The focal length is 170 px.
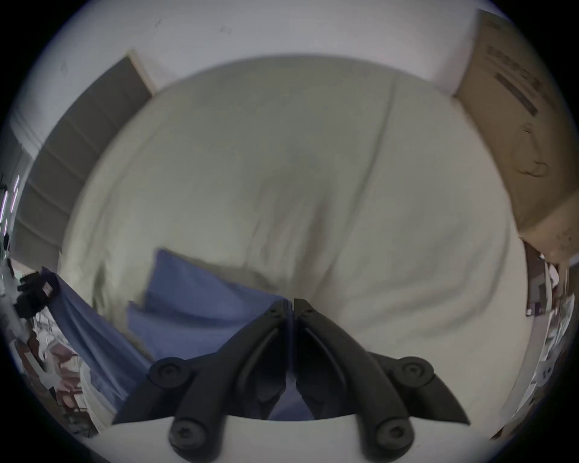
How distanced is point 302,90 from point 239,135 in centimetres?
17.2

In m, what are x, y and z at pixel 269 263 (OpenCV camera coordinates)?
(-0.019, 0.030, 0.162)

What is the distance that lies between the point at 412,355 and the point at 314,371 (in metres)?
0.129

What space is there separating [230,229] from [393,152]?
0.232 m

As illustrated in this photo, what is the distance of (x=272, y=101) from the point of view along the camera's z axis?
26.1 cm

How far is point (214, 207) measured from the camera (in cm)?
19.2

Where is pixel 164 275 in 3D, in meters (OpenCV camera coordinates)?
(-0.153, 0.054, 0.170)

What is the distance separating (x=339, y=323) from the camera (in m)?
0.135

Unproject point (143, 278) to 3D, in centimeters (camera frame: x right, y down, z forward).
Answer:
(-20.2, 6.5, 17.5)

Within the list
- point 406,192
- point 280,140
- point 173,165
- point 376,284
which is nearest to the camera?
point 376,284

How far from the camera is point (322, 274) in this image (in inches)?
6.00

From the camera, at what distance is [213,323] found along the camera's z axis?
150mm

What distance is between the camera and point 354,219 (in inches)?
6.53

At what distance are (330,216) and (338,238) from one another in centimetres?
2.4

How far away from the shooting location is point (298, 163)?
0.197 metres

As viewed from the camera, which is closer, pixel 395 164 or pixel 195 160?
pixel 395 164

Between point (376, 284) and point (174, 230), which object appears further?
point (174, 230)

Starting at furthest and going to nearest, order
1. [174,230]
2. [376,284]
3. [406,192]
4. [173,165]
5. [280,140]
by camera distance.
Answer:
[173,165]
[280,140]
[174,230]
[406,192]
[376,284]

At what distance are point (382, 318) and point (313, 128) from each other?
25.2cm

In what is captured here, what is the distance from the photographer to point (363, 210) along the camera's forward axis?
16.7 centimetres

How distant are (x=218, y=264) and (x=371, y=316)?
0.525 feet

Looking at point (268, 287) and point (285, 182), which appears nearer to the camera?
point (268, 287)

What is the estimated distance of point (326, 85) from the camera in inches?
10.65
